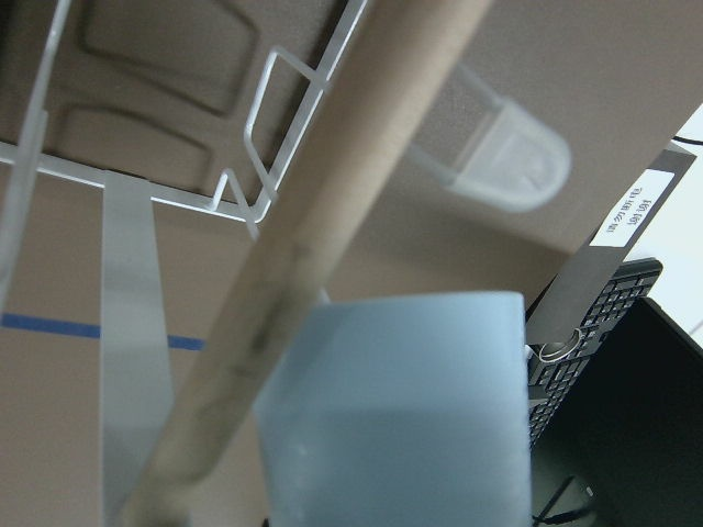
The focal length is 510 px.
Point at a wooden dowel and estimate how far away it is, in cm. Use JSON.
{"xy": [409, 44], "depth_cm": 6.2}
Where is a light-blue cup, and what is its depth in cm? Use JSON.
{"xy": [391, 411], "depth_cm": 9.8}
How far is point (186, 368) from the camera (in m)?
0.328
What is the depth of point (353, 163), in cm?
6.7
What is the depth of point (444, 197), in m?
0.315
